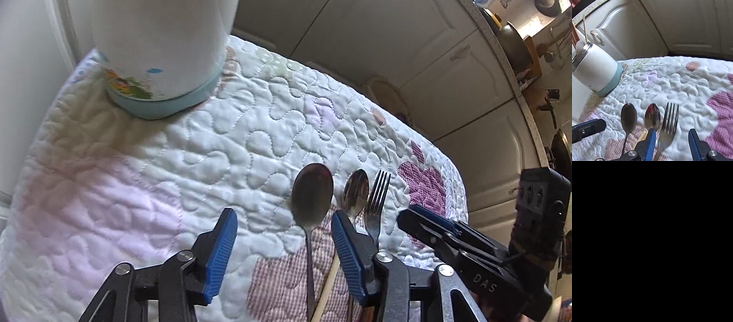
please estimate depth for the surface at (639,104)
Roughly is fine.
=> 20 centimeters.
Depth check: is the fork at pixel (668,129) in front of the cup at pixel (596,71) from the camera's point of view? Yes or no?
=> Yes.
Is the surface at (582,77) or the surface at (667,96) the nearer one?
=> The surface at (667,96).
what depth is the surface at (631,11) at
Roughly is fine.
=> 62 centimeters.
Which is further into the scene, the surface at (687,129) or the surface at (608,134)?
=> The surface at (608,134).
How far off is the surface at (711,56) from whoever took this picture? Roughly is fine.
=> 80 centimeters.
